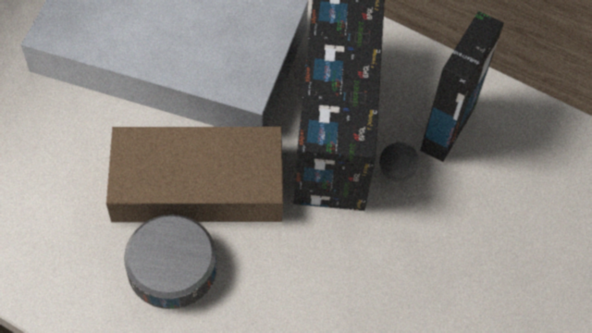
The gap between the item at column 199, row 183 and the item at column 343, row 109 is 1.1 centimeters.
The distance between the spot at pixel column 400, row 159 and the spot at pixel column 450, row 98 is 8.4 centimeters.
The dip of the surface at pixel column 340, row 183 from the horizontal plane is 90 deg.
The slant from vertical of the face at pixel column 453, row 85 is 0 deg.
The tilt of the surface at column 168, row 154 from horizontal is 0 deg.
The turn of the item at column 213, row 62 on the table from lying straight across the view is 18 deg.
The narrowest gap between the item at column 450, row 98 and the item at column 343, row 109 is 5.3 centimeters.
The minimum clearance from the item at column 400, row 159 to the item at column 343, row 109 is 1.0 centimeters.
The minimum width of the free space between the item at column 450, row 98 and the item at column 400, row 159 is 1.5 centimeters.
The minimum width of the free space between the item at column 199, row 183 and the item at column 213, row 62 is 0.8 centimeters.
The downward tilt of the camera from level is 60 deg.
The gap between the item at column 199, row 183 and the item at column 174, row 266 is 0.7 centimeters.
